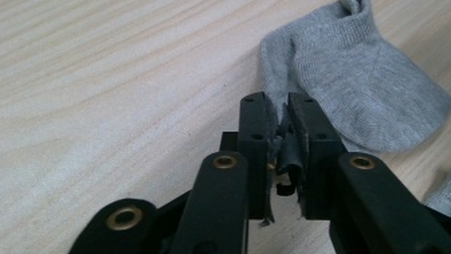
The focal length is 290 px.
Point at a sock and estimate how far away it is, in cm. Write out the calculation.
Pixel: (385, 106)
Edges: (321, 20), (415, 145)
Size in the image = √((415 - 321)² + (145 - 20)²) = 156 px
Physical size ≈ 7.0 cm
Distance from the camera = focal length · physical size / size in the image = 290 · 7.0 / 156 = 13.0 cm
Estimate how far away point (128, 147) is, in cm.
11.9
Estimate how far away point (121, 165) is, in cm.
11.6
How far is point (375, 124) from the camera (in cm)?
12.4
